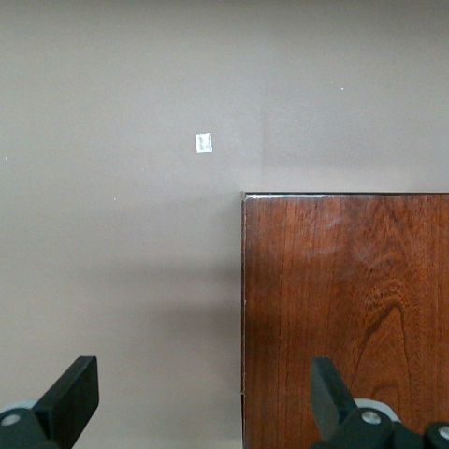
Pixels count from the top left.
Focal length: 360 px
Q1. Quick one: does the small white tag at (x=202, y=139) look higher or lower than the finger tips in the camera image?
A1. Higher.

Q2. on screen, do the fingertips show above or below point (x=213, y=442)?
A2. Above.

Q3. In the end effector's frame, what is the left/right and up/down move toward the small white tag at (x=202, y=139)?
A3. 2.9 cm to the left; 16.4 cm up.

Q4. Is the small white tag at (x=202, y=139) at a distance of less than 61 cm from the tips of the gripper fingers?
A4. Yes.

